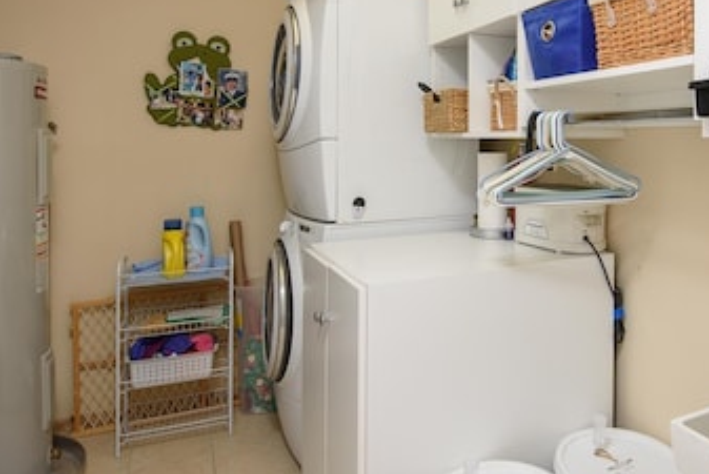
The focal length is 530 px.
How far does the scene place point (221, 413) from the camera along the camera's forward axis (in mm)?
3353

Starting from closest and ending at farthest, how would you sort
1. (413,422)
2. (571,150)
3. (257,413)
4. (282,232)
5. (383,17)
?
1. (571,150)
2. (413,422)
3. (383,17)
4. (282,232)
5. (257,413)

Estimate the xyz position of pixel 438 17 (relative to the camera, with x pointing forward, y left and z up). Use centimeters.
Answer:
(199, -33, 87)

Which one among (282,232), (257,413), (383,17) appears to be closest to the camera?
(383,17)

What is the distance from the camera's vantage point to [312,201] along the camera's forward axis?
2.40 meters

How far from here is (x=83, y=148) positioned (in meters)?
3.18

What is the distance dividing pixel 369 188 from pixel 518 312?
90cm

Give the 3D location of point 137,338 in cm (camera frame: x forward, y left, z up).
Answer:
(314, 104, -47)

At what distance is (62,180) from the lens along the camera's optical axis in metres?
3.18

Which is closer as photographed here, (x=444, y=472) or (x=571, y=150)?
(x=571, y=150)

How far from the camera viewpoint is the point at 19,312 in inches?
104

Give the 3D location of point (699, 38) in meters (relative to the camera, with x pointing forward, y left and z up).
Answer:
(0.87, -0.66, 0.38)

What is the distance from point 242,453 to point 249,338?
2.05 feet

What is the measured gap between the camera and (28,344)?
2.70 meters

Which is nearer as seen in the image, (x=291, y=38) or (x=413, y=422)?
(x=413, y=422)

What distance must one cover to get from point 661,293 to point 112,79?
2947 millimetres

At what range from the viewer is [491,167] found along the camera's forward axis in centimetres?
209

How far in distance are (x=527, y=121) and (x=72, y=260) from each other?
266 cm

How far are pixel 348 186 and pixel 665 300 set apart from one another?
1268 millimetres

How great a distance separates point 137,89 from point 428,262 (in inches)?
87.3

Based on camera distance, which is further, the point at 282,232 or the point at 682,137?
the point at 282,232

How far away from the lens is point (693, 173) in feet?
4.60

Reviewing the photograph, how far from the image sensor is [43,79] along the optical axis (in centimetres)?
260
